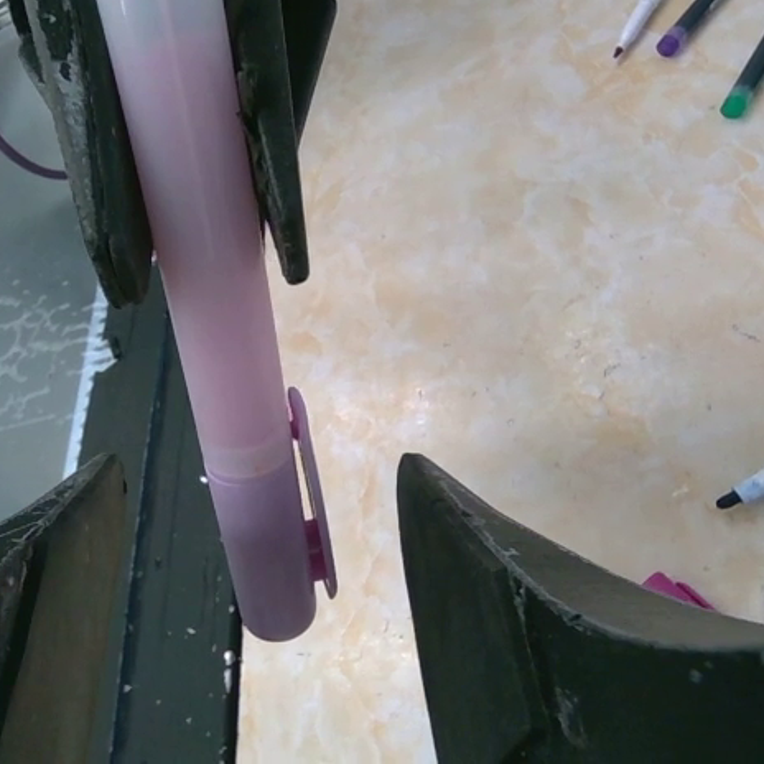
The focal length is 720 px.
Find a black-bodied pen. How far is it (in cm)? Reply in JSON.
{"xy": [758, 65], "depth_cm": 32.0}
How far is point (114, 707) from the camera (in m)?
0.348
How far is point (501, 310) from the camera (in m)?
0.341
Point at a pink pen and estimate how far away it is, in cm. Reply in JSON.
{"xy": [160, 7], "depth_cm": 7.5}
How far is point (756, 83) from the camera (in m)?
0.319
